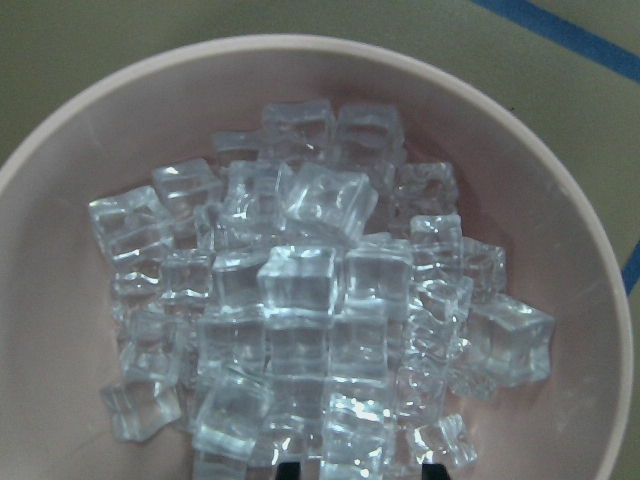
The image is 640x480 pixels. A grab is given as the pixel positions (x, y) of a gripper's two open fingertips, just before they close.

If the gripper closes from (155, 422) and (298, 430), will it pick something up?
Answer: Yes

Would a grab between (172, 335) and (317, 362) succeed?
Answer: No

